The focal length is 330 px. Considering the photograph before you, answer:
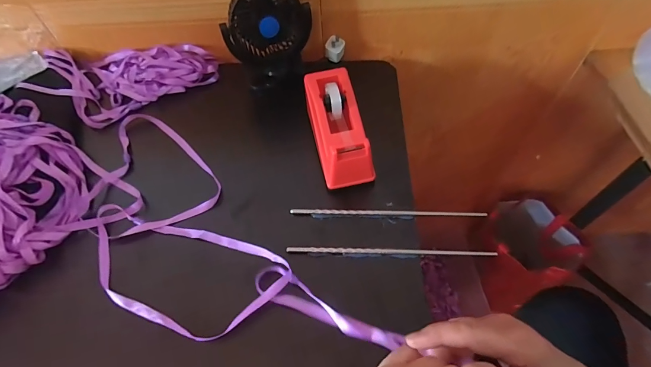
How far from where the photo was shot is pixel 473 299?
97.6 cm

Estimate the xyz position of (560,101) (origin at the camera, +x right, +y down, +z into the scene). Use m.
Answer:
(0.473, -0.166, 0.674)

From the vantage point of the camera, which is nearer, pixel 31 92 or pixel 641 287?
pixel 31 92

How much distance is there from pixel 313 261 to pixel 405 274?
0.097 m

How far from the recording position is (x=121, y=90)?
1.776 feet

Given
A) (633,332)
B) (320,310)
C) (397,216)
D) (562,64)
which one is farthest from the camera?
(633,332)

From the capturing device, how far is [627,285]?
115.0 cm

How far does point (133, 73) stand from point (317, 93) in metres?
0.341

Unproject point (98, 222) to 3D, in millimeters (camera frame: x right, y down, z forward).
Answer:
(-275, 48, 398)

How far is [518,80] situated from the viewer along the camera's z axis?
2.011ft

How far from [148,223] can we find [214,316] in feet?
0.467

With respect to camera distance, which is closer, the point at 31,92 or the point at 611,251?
the point at 31,92

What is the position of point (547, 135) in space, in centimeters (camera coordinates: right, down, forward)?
(50.3, -10.8, 75.7)

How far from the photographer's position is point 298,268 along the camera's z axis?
0.356m

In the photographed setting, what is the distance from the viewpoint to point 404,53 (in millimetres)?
648

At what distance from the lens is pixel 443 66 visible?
0.649m

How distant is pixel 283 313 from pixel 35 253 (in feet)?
0.948

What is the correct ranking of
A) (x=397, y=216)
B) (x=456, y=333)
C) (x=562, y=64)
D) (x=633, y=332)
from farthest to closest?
(x=633, y=332) → (x=562, y=64) → (x=397, y=216) → (x=456, y=333)

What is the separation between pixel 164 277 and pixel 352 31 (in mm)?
455

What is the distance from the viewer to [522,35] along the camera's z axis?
566 mm

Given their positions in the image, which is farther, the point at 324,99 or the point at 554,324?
the point at 554,324

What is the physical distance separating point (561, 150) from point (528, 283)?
33.7 centimetres

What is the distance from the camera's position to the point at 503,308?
0.898 metres
